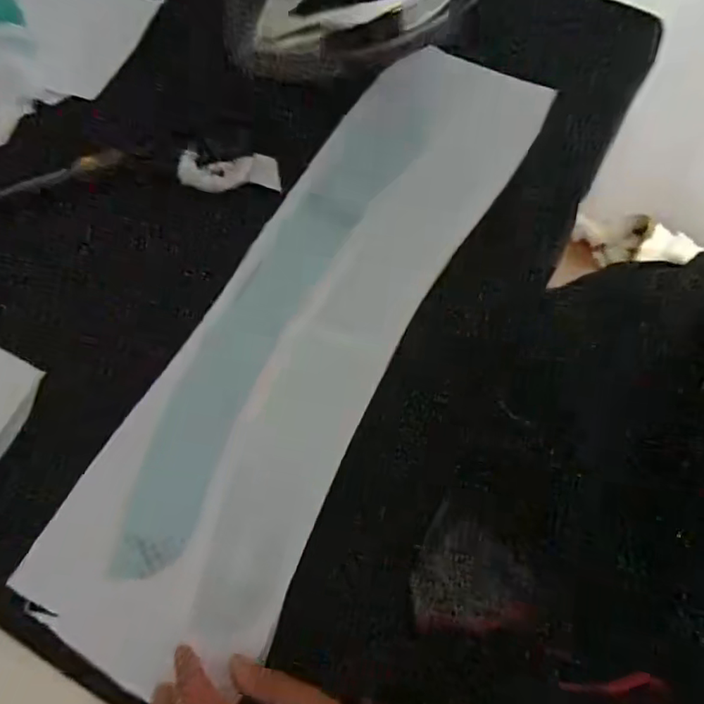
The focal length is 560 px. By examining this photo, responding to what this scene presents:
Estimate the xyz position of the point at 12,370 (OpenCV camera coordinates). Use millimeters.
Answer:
(-240, 13, 398)

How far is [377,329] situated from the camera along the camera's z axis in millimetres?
400

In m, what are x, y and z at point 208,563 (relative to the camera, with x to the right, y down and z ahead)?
(-0.091, 0.134, 0.355)

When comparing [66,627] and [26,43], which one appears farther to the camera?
[26,43]

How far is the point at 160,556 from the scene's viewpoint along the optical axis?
0.36 m

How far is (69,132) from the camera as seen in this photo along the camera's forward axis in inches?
19.42

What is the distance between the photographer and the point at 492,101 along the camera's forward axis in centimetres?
50.9

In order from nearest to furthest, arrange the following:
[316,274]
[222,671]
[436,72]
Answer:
[222,671] → [316,274] → [436,72]

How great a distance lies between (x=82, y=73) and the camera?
51.4 centimetres

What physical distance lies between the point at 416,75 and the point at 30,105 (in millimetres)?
340

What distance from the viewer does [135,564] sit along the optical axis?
14.02 inches

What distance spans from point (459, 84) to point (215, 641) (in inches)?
18.80

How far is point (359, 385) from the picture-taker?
1.289ft

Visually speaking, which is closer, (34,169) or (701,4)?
(34,169)

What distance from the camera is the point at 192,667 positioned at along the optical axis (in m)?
0.31

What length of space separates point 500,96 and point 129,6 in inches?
14.41

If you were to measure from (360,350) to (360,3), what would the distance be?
24.7 centimetres

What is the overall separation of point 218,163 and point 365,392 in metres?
0.23

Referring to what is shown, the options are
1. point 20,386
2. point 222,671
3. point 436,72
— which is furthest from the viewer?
point 436,72

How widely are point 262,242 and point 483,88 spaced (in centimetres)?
25.2

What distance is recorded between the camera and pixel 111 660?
0.33 metres

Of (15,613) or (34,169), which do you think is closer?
(15,613)

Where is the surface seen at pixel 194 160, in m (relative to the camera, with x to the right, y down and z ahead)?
(-0.130, -0.158, 0.464)
